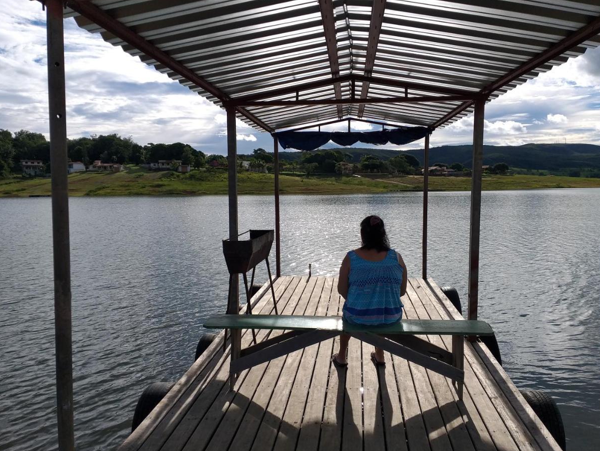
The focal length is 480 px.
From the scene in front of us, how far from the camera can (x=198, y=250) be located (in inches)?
718

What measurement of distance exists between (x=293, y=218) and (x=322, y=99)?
959 inches

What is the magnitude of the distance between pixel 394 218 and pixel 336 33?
26.2m

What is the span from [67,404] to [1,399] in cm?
414

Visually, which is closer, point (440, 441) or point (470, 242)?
point (440, 441)

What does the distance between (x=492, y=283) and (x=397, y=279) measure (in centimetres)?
966

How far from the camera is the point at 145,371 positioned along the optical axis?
23.3 ft

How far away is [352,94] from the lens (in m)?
6.95

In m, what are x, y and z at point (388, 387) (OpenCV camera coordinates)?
(0.77, 1.41, 4.19)

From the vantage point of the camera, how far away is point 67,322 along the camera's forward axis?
3138mm

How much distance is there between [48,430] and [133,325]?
3.58m

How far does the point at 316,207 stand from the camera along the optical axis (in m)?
41.4

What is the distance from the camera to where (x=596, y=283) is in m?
12.3

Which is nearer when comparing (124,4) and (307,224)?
(124,4)

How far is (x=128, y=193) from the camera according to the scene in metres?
72.3

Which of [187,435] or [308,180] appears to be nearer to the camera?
[187,435]

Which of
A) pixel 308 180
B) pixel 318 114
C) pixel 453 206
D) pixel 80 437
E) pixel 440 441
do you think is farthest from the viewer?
pixel 308 180

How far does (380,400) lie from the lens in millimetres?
3914

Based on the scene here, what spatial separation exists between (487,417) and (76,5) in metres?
4.03

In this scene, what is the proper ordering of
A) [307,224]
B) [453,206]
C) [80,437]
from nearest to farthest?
[80,437] → [307,224] → [453,206]

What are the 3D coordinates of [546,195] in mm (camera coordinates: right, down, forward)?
(30129, -3611, 58284)

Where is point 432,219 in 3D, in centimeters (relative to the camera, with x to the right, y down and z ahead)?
(832, -35, 3003)

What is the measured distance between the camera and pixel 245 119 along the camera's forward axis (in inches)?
298
